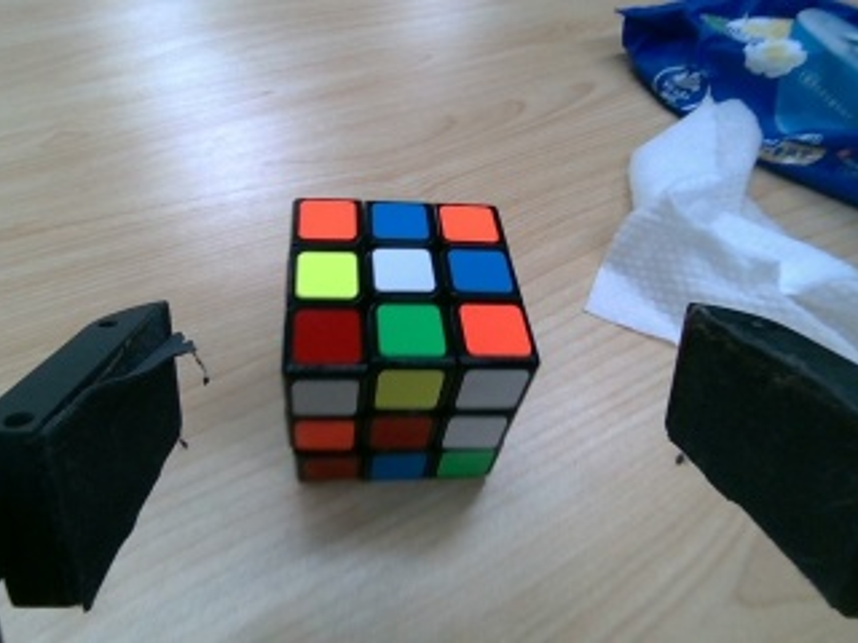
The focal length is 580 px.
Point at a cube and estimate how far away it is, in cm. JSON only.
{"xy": [406, 336], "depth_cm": 12.7}
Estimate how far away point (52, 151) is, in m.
0.259
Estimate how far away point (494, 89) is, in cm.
31.2
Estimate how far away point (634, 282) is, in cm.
22.3
